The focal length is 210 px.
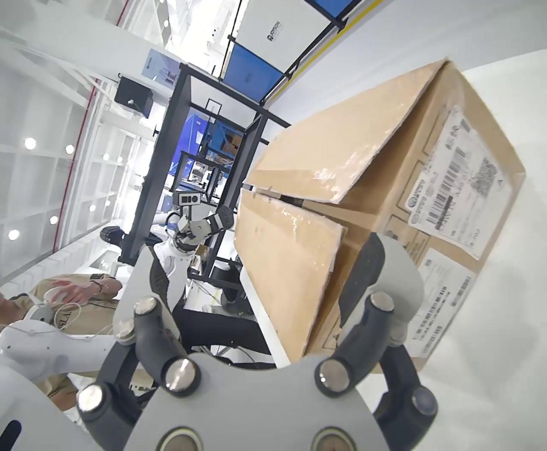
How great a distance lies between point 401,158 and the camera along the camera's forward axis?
0.440 ft

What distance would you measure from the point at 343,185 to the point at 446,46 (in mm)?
1525

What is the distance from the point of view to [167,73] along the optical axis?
2.914m

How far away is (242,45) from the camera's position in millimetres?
2945

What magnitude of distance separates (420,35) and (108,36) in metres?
3.679

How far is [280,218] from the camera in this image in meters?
0.229

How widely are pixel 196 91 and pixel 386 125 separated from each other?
394.7cm

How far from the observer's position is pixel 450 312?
190 millimetres

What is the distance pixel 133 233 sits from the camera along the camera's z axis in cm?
78.1

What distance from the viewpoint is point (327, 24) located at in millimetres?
2237

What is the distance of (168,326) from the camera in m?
0.073

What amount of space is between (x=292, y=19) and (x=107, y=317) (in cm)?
333.9

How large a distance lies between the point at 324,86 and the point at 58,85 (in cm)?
417.1

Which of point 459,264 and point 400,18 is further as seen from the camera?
point 400,18

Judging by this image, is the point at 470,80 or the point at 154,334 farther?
the point at 470,80

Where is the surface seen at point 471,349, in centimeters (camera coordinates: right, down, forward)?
(19.4, 12.1, 17.8)

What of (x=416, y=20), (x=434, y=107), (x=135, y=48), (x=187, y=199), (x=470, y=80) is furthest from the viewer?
(x=135, y=48)

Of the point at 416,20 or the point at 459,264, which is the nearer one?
the point at 459,264

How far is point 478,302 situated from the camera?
0.606 ft

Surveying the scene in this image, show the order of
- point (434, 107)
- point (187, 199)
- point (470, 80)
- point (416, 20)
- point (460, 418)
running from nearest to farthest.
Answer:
1. point (434, 107)
2. point (460, 418)
3. point (470, 80)
4. point (187, 199)
5. point (416, 20)

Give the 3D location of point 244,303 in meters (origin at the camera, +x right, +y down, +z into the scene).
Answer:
(-0.178, 0.605, 1.532)

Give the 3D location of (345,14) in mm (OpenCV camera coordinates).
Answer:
(843, -2276, 2072)

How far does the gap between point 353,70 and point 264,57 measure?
197.2cm
